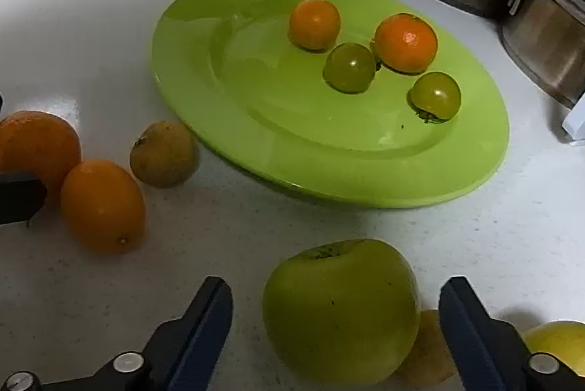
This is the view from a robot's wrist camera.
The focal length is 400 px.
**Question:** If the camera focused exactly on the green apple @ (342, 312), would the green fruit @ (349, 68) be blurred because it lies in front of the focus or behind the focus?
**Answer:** Behind the focus.

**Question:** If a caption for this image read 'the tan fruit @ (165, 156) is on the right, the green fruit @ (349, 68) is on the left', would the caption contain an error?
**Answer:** Yes.

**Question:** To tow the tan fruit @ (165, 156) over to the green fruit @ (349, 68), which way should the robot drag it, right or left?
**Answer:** Right.

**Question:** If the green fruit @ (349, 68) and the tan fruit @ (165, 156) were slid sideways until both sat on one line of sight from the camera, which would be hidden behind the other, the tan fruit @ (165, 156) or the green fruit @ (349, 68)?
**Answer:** The green fruit.

